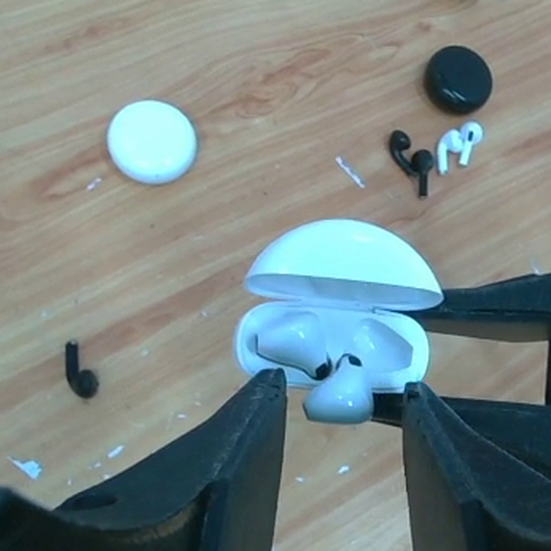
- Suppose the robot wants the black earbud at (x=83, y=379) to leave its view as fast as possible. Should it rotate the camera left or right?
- Right
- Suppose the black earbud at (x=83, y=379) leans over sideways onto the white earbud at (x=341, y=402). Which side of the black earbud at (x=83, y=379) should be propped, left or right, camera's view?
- Right
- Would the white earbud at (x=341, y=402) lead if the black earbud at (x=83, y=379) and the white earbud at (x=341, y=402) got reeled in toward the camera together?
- Yes
